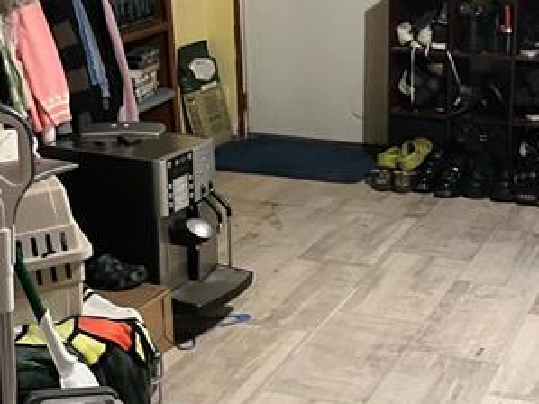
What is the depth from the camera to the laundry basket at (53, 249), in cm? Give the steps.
Edge pixels: (52, 176), (54, 320)
Physical span across the view: about 36.9 cm
Span in pixels = sqrt((54 - 52)^2 + (320 - 176)^2) = 144 px
Focal length: about 1010 px
Distance from the camera = focal length * physical span / span in pixels = 1010 * 36.9 / 144 = 258.8 cm
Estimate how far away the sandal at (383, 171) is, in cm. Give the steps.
Edge pixels: (394, 144), (381, 192)
Physical span across the view: about 24.0 cm
Span in pixels = sqrt((394 - 381)^2 + (192 - 144)^2) = 50 px
Distance from the camera = focal length * physical span / span in pixels = 1010 * 24.0 / 50 = 484.8 cm
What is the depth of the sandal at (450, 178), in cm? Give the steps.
Edge pixels: (453, 152), (447, 198)
Physical span across the view: about 22.5 cm
Span in pixels = sqrt((453 - 447)^2 + (198 - 152)^2) = 46 px
Distance from the camera = focal length * physical span / span in pixels = 1010 * 22.5 / 46 = 494.0 cm
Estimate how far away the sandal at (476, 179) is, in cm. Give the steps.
Edge pixels: (483, 154), (481, 199)
Physical span across the view: about 21.7 cm
Span in pixels = sqrt((483 - 481)^2 + (199 - 154)^2) = 45 px
Distance from the camera = focal length * physical span / span in pixels = 1010 * 21.7 / 45 = 487.0 cm
